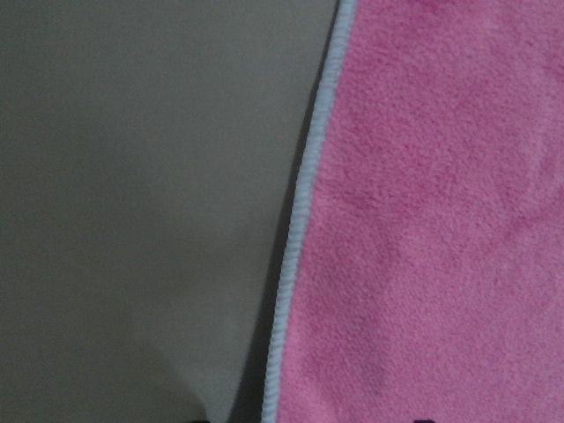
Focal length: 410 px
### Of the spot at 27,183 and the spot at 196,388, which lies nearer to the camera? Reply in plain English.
The spot at 27,183 is closer.

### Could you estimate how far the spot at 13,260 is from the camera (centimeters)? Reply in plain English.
That's 13.0 centimeters.

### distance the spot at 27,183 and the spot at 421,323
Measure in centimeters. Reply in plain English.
Roughly 15.6 centimeters.

